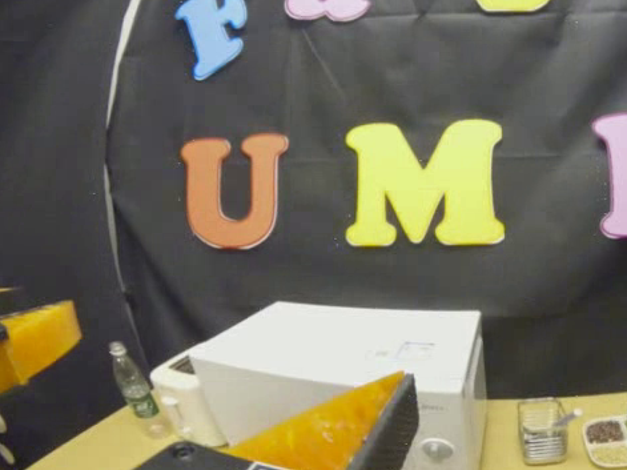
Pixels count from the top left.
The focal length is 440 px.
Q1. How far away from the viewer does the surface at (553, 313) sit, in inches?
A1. It's roughly 32 inches from the lens.

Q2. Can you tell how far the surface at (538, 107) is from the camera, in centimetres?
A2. About 79 centimetres.

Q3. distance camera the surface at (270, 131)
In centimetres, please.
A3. I'd say 104 centimetres.

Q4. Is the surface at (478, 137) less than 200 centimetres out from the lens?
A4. yes

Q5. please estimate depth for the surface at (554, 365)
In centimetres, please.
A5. The camera is 82 centimetres from the surface at (554, 365).

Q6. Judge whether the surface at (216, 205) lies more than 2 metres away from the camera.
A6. no

